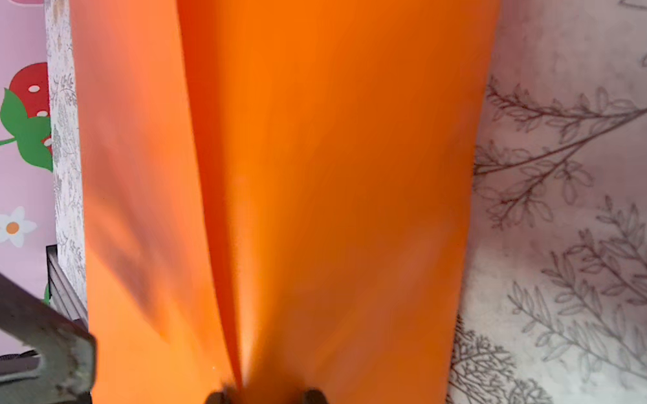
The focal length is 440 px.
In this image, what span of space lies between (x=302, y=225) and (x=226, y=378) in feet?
0.105

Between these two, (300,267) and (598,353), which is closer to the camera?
(300,267)

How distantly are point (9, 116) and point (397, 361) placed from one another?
72.2 cm

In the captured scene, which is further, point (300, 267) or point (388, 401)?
point (388, 401)

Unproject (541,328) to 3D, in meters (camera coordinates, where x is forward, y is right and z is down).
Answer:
(0.123, 0.055, 0.030)

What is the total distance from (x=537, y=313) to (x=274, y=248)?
0.261ft

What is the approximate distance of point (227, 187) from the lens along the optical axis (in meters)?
0.077

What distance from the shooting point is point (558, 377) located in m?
0.122

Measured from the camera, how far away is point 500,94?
0.402 feet

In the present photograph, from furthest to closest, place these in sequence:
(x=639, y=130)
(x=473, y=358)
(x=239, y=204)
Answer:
(x=473, y=358) → (x=639, y=130) → (x=239, y=204)

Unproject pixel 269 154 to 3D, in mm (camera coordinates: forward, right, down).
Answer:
(76, -10, -8)

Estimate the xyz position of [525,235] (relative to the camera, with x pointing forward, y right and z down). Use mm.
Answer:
(123, 52, 8)

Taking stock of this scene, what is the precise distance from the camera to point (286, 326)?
8.5 cm

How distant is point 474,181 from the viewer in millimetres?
131

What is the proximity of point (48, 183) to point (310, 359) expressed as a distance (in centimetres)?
73.9

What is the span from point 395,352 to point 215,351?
0.048 meters

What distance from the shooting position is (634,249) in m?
0.107

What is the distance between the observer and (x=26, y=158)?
2.099 ft

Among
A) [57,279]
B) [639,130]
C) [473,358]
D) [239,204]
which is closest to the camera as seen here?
[239,204]

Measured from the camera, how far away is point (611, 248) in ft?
0.360

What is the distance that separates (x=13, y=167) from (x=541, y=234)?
750 millimetres

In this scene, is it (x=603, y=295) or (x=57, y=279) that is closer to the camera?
(x=603, y=295)

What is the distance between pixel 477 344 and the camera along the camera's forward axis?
137 millimetres
